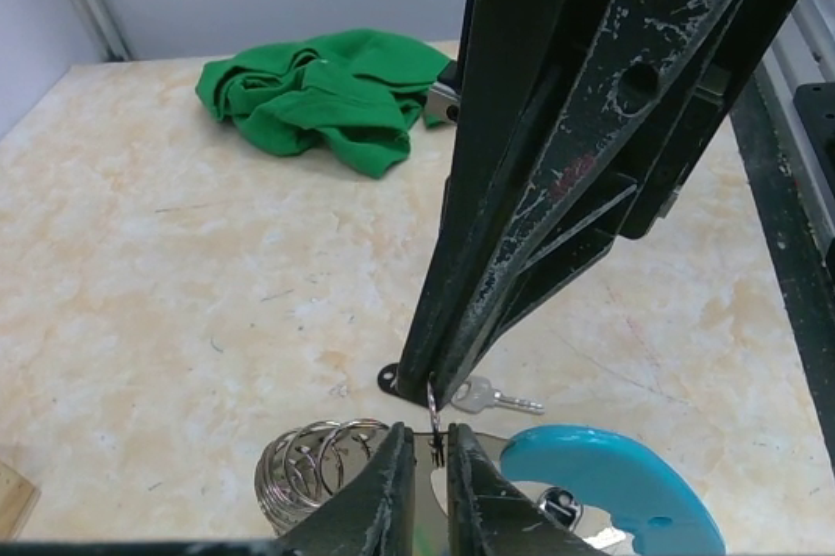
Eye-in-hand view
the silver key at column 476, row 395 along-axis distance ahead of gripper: 13.3 centimeters
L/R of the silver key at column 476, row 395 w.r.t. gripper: right
